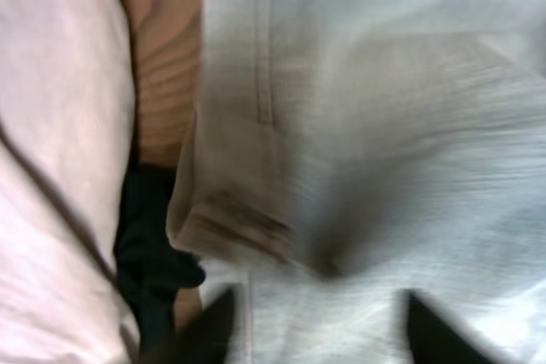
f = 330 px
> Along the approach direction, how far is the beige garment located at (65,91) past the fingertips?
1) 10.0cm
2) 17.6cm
1)
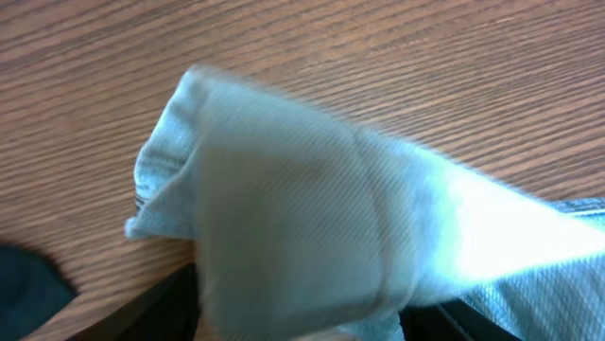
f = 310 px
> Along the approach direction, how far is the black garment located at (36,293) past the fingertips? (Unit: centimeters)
2.0cm
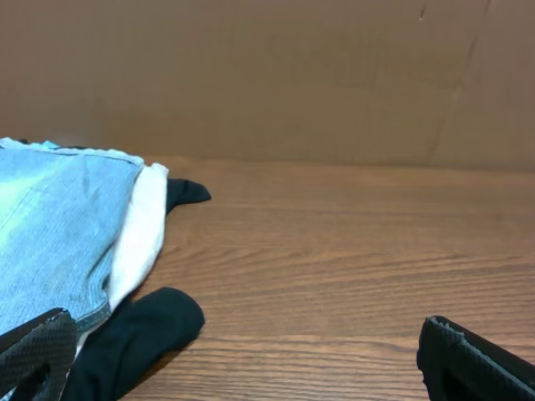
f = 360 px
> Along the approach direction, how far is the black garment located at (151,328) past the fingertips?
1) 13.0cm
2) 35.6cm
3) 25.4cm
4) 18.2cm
1)
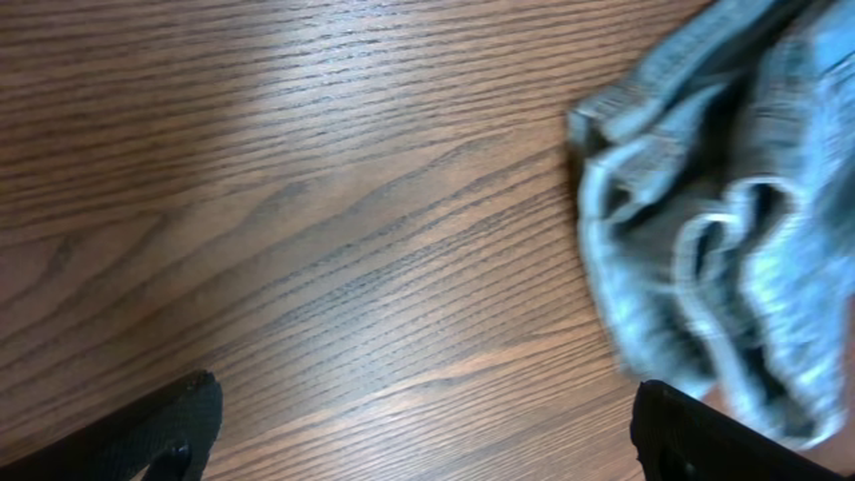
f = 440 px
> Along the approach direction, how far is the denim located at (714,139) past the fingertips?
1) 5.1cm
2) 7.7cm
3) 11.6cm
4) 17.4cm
4)
